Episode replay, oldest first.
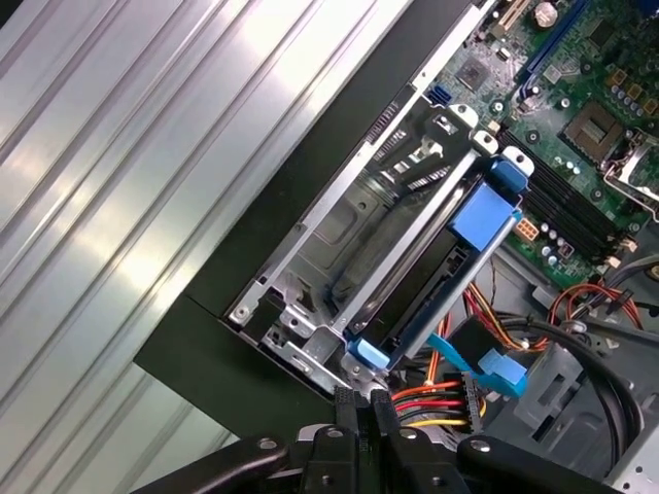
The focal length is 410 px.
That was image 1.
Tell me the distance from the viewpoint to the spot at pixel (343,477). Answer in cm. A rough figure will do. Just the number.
8

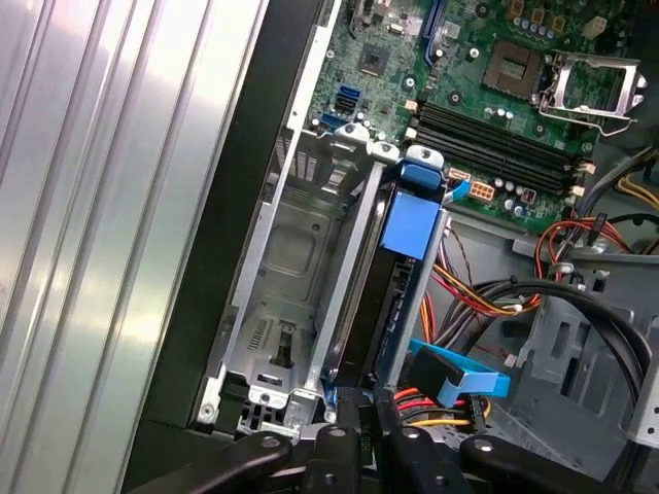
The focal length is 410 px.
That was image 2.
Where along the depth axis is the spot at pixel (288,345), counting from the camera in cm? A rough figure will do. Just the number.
26

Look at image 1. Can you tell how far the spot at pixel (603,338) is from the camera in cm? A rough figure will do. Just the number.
31

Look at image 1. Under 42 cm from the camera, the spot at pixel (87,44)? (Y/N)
Y

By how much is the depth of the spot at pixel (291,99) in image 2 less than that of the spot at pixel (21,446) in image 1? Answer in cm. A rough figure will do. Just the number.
16

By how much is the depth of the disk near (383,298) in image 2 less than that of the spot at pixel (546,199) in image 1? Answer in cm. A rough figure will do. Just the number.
15

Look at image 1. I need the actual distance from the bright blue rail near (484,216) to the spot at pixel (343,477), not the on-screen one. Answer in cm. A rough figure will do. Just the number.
14

